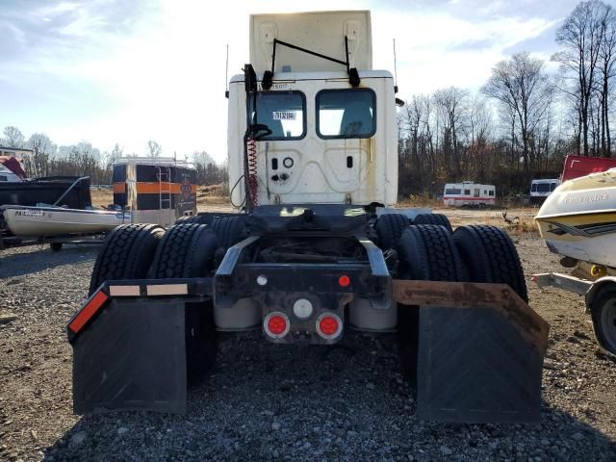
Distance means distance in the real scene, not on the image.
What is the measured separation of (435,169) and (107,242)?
57.1 meters

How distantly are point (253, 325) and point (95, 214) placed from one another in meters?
10.4

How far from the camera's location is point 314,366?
3.82 metres

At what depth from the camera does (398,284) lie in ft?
8.68

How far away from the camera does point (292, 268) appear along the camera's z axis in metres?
2.67

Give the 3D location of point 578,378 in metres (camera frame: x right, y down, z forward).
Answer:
(2.14, 1.17, 3.70)

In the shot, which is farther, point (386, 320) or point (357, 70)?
point (357, 70)

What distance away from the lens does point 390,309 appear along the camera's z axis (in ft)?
9.98

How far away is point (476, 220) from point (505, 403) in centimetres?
2371

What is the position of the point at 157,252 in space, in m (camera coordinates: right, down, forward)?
(-1.05, 0.15, 3.27)

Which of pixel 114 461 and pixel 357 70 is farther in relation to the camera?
pixel 357 70

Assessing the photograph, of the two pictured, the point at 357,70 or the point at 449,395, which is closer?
the point at 449,395

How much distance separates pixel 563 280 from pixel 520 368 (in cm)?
333

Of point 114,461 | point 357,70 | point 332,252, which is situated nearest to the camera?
point 114,461

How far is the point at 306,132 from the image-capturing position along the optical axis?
16.6ft

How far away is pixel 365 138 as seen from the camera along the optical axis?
5047mm

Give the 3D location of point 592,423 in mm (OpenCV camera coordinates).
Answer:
(1809, 1221, 2977)

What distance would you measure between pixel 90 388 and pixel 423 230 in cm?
242

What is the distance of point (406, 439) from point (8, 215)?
35.1 feet

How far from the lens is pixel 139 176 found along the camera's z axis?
13203 mm

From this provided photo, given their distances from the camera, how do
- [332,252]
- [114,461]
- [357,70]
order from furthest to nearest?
[357,70], [332,252], [114,461]

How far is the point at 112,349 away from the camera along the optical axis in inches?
111

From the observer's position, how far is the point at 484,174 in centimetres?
5053
